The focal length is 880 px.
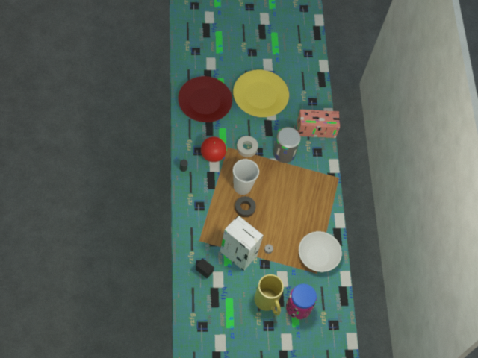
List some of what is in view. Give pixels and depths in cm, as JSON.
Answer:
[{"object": "bowl", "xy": [320, 251], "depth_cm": 269.3}]

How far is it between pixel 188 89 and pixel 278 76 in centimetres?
31.0

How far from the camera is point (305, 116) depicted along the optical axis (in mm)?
2830

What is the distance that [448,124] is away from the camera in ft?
8.605

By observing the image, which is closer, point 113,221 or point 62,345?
point 62,345

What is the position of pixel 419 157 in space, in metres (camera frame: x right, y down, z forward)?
(0.595, -0.070, 2.901)

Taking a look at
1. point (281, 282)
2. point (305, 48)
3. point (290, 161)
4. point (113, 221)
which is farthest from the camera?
point (113, 221)

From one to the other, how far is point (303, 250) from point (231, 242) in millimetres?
255

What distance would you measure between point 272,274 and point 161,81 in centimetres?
136.1

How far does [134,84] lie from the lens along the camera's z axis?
3615mm

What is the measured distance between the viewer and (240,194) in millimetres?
2759

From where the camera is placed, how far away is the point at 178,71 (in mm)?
2947

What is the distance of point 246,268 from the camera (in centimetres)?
264.5

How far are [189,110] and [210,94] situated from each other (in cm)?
10.1

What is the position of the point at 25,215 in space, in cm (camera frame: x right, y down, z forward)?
(-80.4, 13.6, 330.6)

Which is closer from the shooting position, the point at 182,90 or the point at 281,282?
the point at 281,282

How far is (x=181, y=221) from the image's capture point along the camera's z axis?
8.858 ft

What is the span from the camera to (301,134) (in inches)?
112.94
